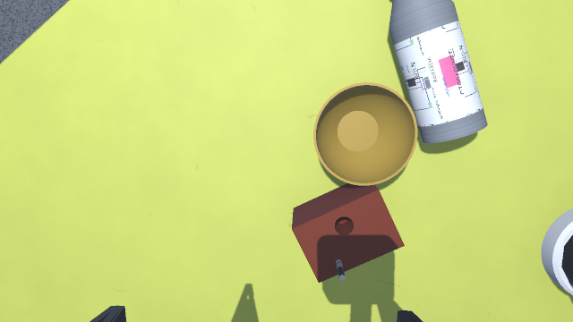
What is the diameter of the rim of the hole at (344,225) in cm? 1.5 cm
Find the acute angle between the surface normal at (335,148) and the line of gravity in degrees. 51 deg
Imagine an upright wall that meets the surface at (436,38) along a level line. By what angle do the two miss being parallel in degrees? 86 deg
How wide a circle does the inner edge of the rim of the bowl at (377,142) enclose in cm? 8.1 cm
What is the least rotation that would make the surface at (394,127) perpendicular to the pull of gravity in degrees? 56 deg
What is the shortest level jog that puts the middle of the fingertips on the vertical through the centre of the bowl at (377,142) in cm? 8.3 cm
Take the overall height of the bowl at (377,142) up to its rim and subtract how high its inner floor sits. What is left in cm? 4.2 cm
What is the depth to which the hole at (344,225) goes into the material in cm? 3.0 cm
